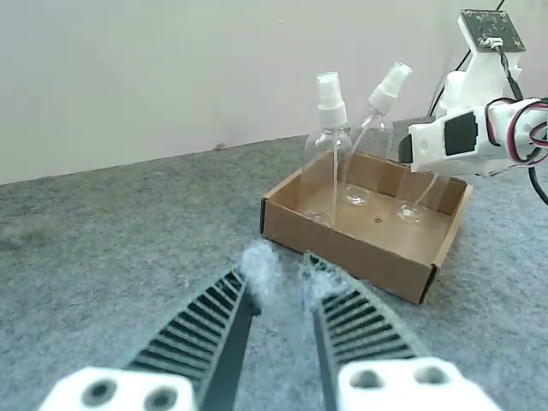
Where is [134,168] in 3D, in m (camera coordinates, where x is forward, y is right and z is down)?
(0.452, -0.163, -0.043)

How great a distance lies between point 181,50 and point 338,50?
21.8 centimetres

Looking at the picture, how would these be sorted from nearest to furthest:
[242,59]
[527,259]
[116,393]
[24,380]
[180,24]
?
[116,393] < [24,380] < [527,259] < [180,24] < [242,59]

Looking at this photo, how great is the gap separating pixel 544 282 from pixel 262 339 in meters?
0.24

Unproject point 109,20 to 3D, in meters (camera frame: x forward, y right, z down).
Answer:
(0.383, -0.162, -0.182)

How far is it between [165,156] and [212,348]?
41.6cm

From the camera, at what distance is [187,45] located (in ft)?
1.41

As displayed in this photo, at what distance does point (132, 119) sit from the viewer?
1.443ft

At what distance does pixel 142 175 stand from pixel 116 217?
84 mm

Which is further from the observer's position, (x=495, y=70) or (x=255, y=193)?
(x=255, y=193)

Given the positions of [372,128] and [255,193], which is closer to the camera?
[372,128]

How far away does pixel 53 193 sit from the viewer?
1.299ft

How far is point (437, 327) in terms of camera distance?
28.1cm

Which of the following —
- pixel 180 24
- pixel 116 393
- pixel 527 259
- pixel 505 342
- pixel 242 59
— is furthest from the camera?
pixel 242 59

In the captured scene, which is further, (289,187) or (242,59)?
(242,59)

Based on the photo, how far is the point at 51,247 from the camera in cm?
32.7

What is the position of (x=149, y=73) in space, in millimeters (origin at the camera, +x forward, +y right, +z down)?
(425, -136, -145)

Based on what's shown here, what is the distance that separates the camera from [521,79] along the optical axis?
2.506 ft

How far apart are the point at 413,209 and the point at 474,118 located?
6.31 inches

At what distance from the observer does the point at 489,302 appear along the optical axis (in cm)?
30.4

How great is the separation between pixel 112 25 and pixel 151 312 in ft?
0.94

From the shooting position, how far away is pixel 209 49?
444 mm

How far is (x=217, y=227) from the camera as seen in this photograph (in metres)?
0.37
